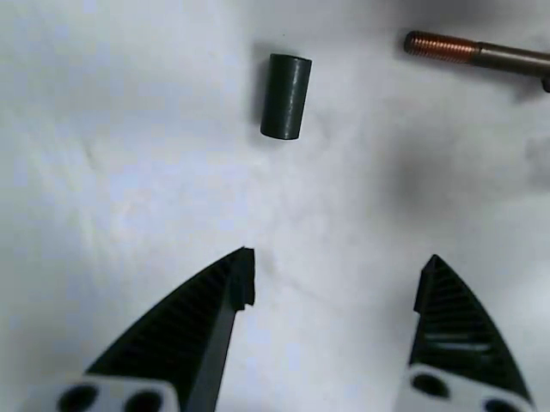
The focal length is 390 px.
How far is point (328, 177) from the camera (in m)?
0.199
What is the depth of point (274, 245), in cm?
21.3
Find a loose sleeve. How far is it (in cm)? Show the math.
Position in the image: (286, 96)
Endpoints: (277, 138), (291, 55)
Size in the image = √((291 - 277)² + (138 - 55)²) = 84 px
Physical size ≈ 3.4 cm
Depth = focal length × physical size / size in the image = 390 × 3.4 / 84 = 15.8 cm
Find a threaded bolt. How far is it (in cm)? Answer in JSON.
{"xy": [473, 53], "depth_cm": 16.3}
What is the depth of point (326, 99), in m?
0.185
